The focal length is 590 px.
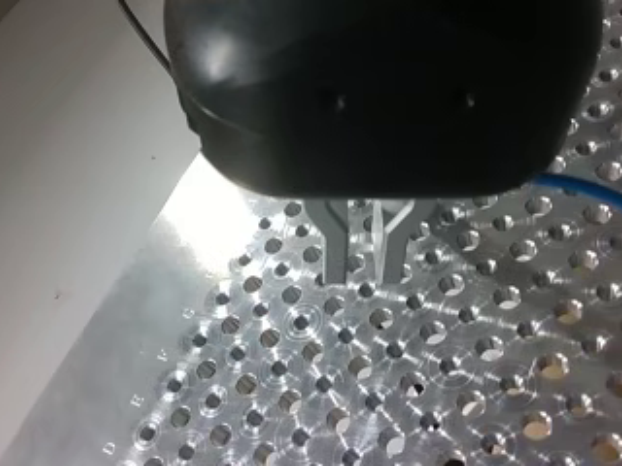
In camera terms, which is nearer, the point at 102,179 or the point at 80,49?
the point at 102,179

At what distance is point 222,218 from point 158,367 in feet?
0.25

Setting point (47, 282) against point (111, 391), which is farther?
point (47, 282)

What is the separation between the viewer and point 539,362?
7.44 inches

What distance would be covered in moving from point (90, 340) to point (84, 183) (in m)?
1.34

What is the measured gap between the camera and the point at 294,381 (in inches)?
8.51

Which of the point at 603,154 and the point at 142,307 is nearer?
the point at 603,154

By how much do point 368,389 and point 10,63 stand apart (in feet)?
7.25

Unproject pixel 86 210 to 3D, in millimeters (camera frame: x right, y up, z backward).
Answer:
(-543, 54, -1440)

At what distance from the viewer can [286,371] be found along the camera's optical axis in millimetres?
220

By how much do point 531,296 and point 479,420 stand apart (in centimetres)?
4.7

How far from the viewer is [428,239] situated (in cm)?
23.1

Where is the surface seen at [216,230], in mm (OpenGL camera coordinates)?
(-44, 1, -275)

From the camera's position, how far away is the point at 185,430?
0.22 m

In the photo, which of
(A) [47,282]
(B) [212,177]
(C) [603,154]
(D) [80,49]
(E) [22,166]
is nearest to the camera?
(C) [603,154]

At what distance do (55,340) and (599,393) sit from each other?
4.041 ft

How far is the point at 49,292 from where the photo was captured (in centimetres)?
132.0

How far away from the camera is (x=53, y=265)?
136.7 cm

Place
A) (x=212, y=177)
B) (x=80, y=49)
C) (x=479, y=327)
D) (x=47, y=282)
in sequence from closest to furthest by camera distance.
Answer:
(x=479, y=327)
(x=212, y=177)
(x=47, y=282)
(x=80, y=49)

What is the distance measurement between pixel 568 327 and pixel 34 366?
4.039 feet

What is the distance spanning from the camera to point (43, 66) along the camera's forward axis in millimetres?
1944

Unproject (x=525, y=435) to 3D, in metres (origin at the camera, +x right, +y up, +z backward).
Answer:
(0.065, -0.062, -0.178)

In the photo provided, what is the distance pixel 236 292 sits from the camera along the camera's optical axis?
0.25 m
